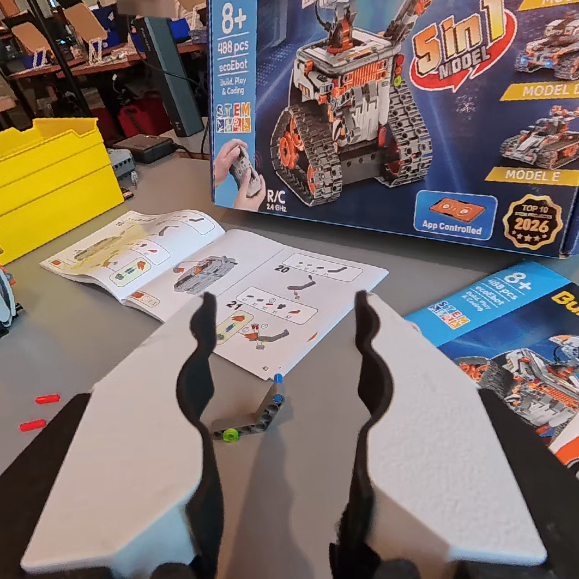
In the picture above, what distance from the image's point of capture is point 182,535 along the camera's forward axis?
0.217 feet

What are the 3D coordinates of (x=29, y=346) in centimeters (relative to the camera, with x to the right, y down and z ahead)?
(-21.2, 4.9, 35.6)

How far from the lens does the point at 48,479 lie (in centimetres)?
7.1

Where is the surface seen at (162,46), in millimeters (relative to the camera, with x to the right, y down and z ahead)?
(-201, -382, 746)

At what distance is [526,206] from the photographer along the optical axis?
0.259 metres

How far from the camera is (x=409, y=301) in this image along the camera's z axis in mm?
289

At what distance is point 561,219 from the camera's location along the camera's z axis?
249 millimetres

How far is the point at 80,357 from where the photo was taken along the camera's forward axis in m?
0.325

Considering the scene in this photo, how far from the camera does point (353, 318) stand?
28.9 cm

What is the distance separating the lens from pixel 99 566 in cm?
5.8

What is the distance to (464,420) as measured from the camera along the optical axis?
0.082 metres

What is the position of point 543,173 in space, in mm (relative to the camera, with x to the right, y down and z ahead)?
(141, -63, 251)

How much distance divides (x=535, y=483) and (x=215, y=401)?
0.679 feet

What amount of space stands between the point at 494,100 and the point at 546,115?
3.0 centimetres
